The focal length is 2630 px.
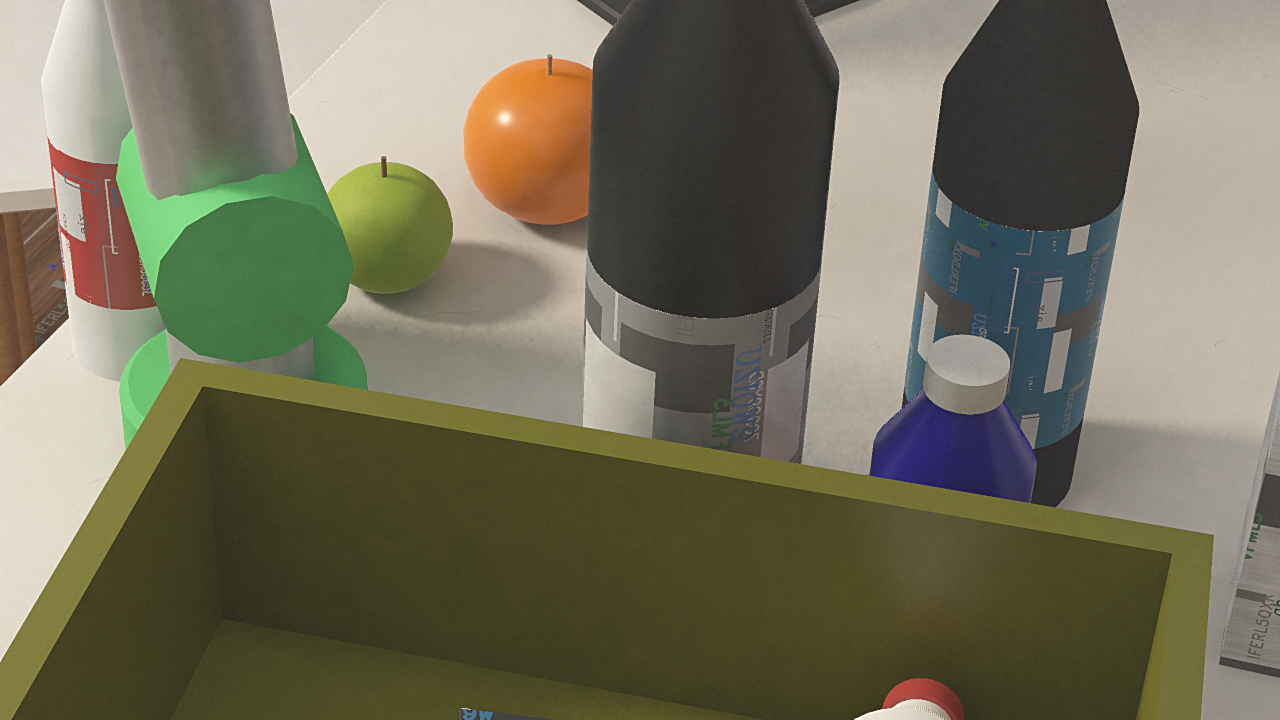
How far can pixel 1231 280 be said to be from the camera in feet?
4.084

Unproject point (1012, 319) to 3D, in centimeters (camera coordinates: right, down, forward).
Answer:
(14.7, -1.6, 103.4)

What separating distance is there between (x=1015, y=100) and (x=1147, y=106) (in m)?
0.401

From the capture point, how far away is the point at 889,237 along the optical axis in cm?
126.2

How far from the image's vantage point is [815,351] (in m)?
1.189

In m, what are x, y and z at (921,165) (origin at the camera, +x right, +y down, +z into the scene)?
(0.141, -0.097, 1.312)

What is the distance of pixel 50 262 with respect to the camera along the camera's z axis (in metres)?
2.692

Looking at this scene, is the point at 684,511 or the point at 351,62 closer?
the point at 684,511

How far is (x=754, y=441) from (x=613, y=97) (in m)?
0.153

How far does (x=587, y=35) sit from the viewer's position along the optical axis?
139.8 cm

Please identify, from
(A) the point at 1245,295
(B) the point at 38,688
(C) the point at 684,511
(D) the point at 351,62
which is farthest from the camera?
(D) the point at 351,62

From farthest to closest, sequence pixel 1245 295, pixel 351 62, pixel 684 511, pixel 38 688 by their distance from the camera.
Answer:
pixel 351 62
pixel 1245 295
pixel 684 511
pixel 38 688

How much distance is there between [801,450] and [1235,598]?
17.7 centimetres

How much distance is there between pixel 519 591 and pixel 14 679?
21.5 centimetres

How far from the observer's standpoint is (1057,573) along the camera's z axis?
0.926 meters

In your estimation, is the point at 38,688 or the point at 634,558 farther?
the point at 634,558

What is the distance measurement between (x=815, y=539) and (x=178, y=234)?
0.885 ft

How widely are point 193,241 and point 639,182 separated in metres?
0.189

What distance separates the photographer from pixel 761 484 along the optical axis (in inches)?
36.65

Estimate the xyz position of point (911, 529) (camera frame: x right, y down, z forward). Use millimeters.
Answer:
(96, 60, 928)

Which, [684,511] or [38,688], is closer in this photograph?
[38,688]

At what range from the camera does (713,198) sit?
3.002 ft

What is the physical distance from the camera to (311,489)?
98.0 cm
